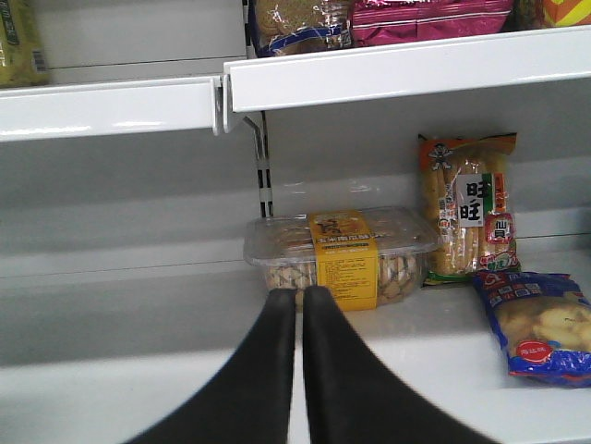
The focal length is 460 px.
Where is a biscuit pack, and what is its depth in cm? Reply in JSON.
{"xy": [342, 260], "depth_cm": 53.8}
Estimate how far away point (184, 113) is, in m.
0.295
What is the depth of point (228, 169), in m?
0.674
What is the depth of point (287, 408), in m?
0.070
